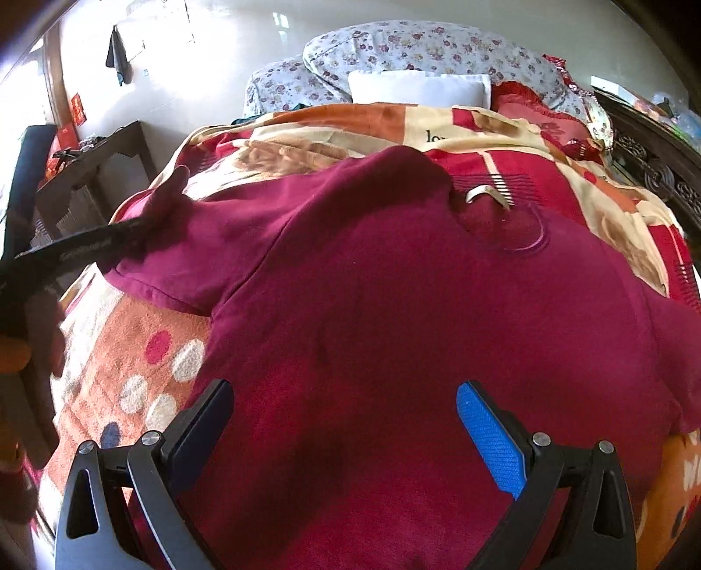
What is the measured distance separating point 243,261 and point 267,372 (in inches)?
3.51

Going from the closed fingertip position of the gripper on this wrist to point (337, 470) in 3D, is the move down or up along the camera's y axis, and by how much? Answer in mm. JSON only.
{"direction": "down", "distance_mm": 52}

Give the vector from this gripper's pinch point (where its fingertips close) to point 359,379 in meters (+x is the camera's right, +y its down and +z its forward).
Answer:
(0.007, 0.008, 0.019)

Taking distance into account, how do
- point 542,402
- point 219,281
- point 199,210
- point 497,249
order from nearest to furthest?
1. point 542,402
2. point 497,249
3. point 219,281
4. point 199,210

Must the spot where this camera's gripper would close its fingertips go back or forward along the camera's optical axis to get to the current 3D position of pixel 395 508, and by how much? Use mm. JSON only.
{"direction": "back", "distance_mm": 26}

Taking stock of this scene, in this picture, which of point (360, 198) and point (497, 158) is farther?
point (497, 158)

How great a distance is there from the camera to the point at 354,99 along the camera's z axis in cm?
61.5

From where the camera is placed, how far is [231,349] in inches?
6.74

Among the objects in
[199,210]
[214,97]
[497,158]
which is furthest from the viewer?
[214,97]

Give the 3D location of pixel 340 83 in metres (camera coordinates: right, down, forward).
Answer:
(-0.016, -0.681, 0.633)

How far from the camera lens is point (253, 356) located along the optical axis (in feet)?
0.54

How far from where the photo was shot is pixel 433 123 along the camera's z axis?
36.0 centimetres

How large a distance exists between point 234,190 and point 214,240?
0.06 metres

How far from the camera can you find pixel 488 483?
98 mm

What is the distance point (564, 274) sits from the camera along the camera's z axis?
0.480 ft

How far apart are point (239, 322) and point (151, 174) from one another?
188.3 cm

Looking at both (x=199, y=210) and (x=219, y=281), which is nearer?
(x=219, y=281)

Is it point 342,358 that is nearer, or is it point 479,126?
point 342,358

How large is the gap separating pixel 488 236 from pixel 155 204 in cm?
29.4

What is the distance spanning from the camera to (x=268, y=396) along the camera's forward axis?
14.9 centimetres

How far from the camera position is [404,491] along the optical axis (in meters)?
0.11

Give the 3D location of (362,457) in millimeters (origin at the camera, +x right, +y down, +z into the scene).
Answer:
(9, 81, 124)

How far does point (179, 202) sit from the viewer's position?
223 mm

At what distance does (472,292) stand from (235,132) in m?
0.49

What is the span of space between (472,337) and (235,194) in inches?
9.39

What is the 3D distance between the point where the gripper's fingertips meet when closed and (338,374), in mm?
24

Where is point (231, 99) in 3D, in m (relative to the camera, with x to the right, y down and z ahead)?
(-0.560, -0.993, 0.952)
